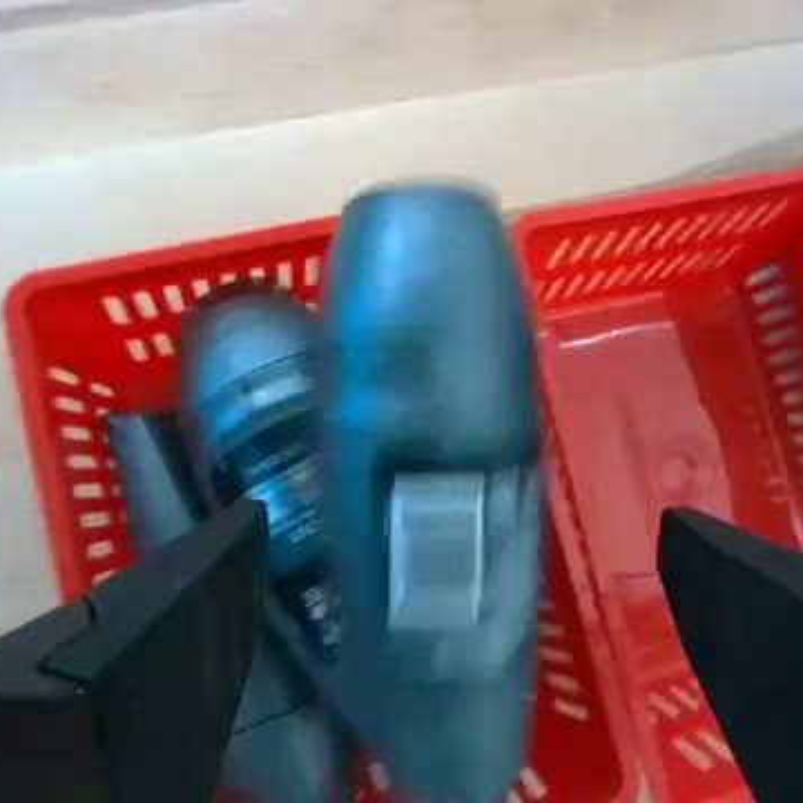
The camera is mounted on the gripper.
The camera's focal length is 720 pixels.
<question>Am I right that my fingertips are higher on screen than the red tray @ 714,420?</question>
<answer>no</answer>
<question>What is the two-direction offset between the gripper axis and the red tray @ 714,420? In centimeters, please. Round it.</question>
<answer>10 right; 3 down</answer>
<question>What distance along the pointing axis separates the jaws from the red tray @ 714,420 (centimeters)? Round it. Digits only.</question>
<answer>14</answer>
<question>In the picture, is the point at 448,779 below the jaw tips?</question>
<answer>yes</answer>
